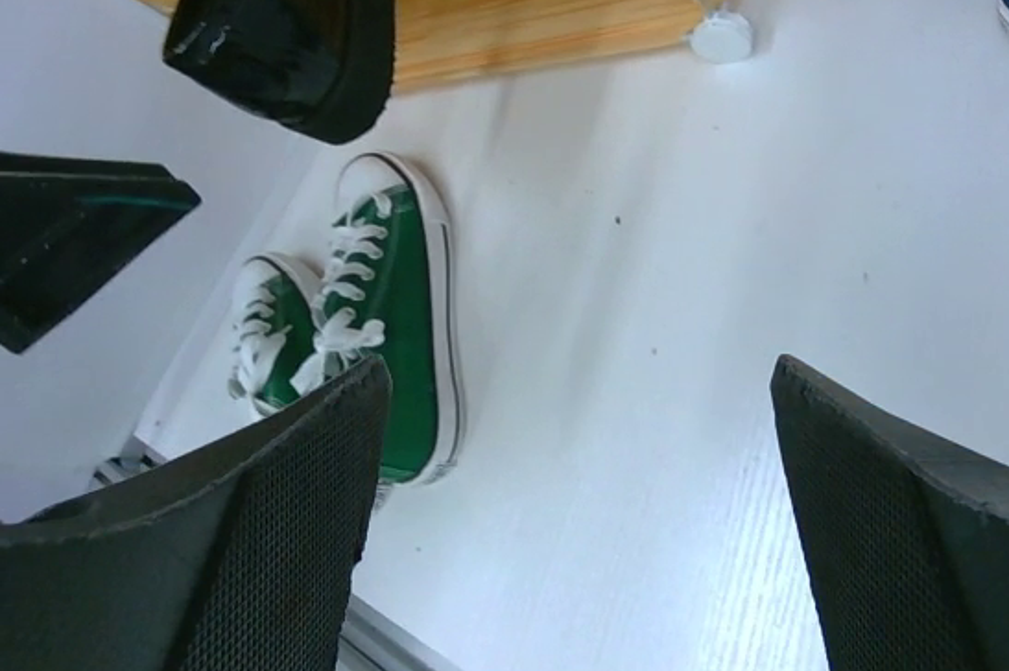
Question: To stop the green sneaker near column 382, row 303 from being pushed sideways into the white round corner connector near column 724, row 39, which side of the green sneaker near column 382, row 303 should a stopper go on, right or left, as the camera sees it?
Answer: Right

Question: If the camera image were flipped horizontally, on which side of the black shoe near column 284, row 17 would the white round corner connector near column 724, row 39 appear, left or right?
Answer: Left

